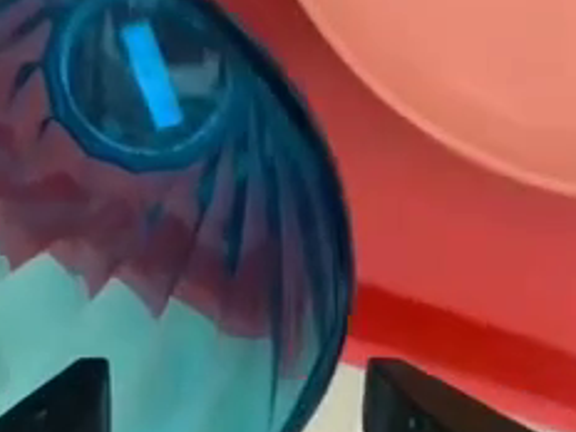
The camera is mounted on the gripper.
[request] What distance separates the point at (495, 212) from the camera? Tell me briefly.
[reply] The distance from the camera to the point at (495, 212) is 26.4 centimeters.
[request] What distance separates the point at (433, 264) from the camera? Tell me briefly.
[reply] The distance from the camera to the point at (433, 264) is 26.8 centimeters.
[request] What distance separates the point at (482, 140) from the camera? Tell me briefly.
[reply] The distance from the camera to the point at (482, 140) is 22.7 centimeters.
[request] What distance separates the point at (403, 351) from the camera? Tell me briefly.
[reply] The distance from the camera to the point at (403, 351) is 25.9 centimeters.
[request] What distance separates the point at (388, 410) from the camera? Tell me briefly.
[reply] The distance from the camera to the point at (388, 410) is 10.2 centimeters.
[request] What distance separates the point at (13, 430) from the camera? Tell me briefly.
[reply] The distance from the camera to the point at (13, 430) is 7.5 centimeters.
